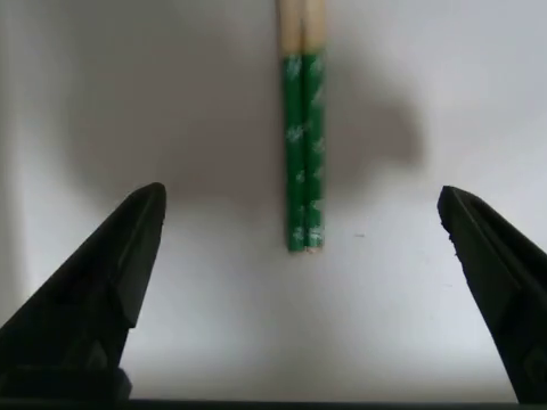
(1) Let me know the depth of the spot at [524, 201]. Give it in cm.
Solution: approximately 17.5 centimeters
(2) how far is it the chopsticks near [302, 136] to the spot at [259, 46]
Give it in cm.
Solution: approximately 3.8 centimeters
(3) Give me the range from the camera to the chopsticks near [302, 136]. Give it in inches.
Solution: approximately 6.0 inches
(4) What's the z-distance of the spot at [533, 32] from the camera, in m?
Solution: approximately 0.152 meters
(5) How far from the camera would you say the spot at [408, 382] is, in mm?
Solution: approximately 206 millimeters
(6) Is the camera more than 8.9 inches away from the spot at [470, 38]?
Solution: no
